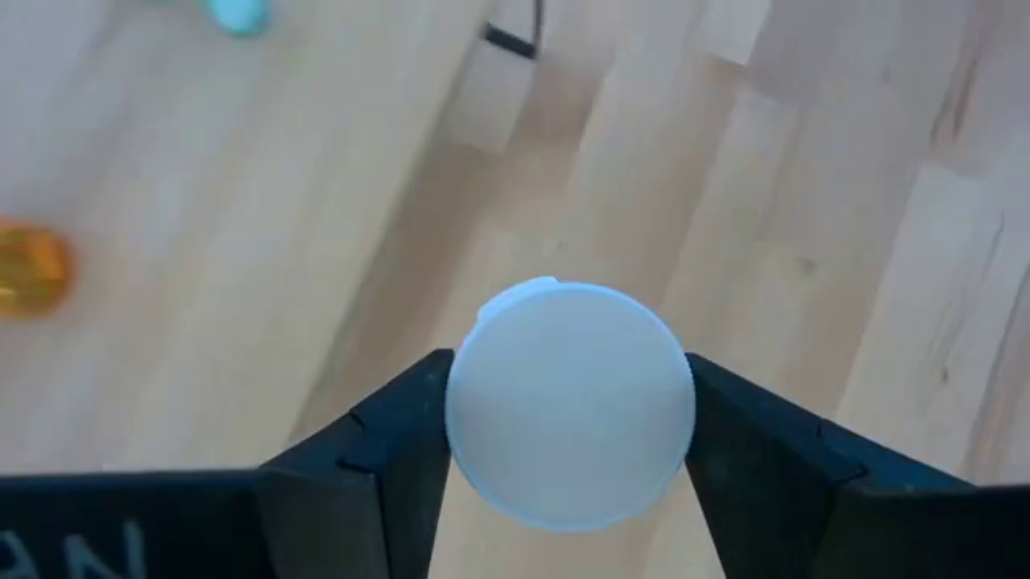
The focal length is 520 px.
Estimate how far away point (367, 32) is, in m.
0.224
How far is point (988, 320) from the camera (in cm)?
36.5
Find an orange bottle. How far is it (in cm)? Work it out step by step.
Location: (34, 250)
Opposite edges: (36, 227), (36, 316)
Span in pixels = 316 - 227 = 89 px
Actual span ~ 3.6 cm
Depth = focal length * actual span / span in pixels = 520 * 3.6 / 89 = 21.0 cm
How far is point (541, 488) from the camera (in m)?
0.095
